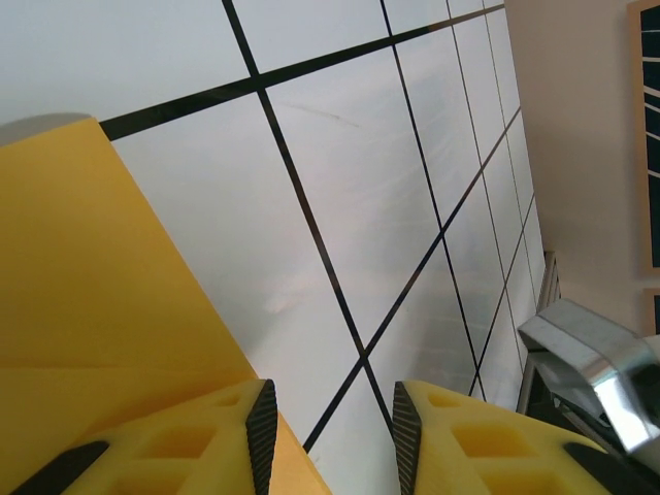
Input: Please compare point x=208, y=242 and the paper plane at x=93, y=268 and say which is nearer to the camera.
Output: the paper plane at x=93, y=268
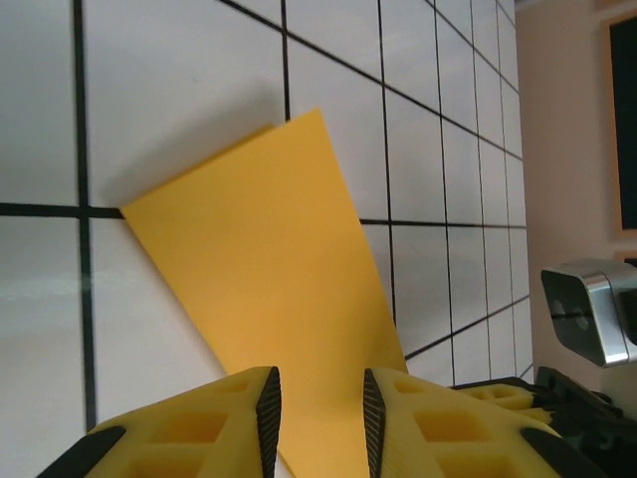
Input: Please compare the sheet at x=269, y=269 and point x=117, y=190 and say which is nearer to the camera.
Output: point x=117, y=190
